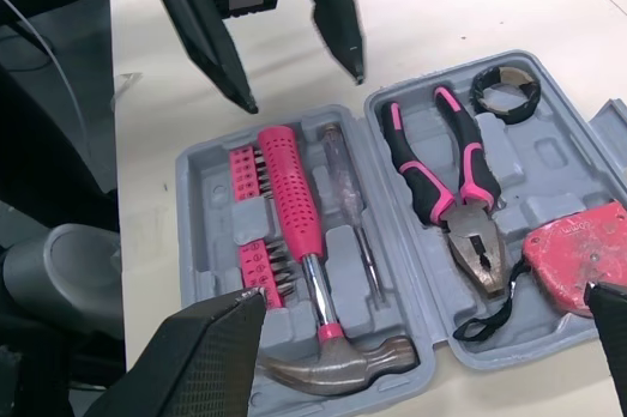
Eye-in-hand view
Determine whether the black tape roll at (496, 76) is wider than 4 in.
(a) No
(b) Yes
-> (a) No
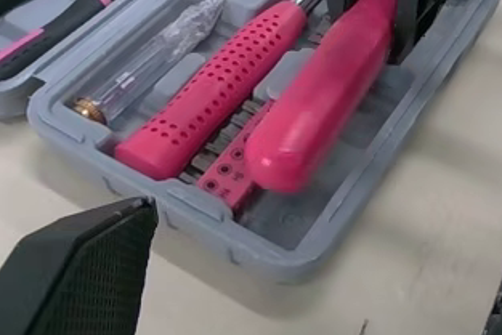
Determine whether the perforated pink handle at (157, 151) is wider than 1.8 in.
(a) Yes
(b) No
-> (b) No
